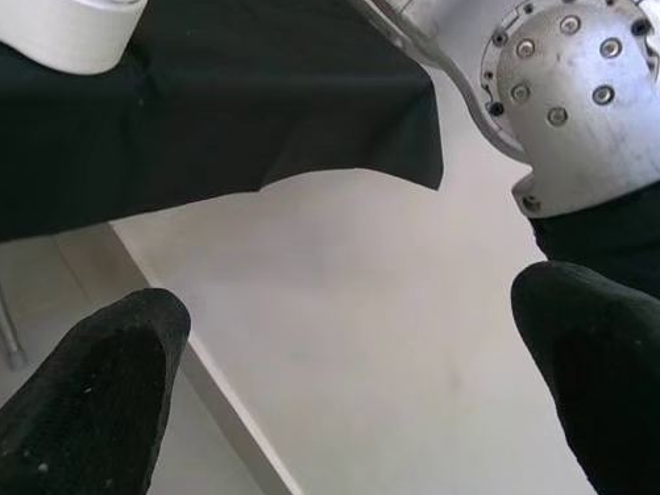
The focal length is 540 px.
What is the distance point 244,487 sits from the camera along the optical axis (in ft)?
2.899

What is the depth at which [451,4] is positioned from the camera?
157 mm

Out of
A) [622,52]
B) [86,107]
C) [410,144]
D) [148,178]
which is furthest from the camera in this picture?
[410,144]

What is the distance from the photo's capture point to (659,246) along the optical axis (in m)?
0.157

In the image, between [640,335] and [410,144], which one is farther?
[410,144]

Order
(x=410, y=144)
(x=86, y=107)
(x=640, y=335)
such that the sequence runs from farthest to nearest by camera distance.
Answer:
(x=410, y=144) → (x=86, y=107) → (x=640, y=335)

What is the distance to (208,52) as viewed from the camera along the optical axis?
1.090 ft

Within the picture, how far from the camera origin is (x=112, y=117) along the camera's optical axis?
0.269m

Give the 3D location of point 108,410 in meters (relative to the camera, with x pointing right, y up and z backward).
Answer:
(-0.029, -0.021, -0.070)

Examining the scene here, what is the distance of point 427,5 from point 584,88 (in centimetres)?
5.1

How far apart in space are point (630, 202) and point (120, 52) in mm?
222

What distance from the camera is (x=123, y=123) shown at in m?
0.277

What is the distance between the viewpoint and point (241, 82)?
0.342m

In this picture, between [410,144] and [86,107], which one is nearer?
[86,107]

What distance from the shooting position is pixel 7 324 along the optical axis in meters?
0.825

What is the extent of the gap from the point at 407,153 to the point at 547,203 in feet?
1.315

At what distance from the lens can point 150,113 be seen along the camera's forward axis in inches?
11.33

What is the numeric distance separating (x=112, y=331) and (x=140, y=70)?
0.761 ft

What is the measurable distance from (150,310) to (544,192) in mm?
133

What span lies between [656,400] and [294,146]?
396 mm

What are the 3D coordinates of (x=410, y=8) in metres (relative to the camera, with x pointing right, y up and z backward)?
(0.024, 0.072, -0.158)

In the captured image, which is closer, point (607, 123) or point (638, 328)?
point (638, 328)

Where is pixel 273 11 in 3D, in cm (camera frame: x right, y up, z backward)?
(-4.7, 19.6, -43.6)
